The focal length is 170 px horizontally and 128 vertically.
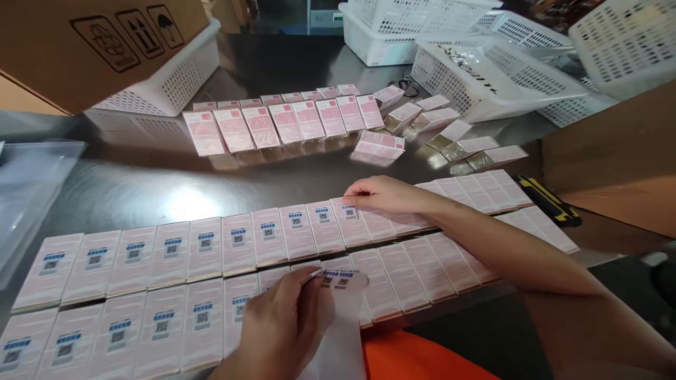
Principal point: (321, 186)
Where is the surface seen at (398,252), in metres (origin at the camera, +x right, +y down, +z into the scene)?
(0.115, 0.131, 0.249)

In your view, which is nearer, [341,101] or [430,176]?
[341,101]

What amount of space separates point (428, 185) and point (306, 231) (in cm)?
25.2

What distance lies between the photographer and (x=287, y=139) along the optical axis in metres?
0.350

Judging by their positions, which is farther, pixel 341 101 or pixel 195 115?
pixel 341 101

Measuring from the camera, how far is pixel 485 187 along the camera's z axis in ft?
1.069

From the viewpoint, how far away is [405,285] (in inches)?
8.99

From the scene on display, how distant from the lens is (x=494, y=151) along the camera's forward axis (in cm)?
37.5

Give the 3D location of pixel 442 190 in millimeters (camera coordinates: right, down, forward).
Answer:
(226, 10, 312)

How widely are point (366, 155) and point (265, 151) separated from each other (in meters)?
0.239

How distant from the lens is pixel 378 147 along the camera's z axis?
1.197 ft

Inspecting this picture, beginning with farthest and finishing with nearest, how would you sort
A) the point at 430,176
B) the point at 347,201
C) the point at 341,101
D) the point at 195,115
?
the point at 430,176 → the point at 341,101 → the point at 195,115 → the point at 347,201

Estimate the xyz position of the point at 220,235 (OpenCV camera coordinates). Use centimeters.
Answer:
(-14.7, 9.4, 24.1)

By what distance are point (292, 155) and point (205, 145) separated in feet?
0.576

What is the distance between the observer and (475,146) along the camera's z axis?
0.375 m

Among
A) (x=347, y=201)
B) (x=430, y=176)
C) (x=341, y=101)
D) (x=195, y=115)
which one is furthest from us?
(x=430, y=176)

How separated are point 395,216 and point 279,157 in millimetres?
299

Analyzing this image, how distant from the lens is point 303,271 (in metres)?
0.181

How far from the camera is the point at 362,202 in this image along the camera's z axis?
0.238 m

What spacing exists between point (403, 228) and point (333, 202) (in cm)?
12.4

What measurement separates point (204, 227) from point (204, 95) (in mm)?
503

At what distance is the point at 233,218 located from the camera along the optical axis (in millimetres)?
254

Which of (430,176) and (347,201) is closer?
(347,201)
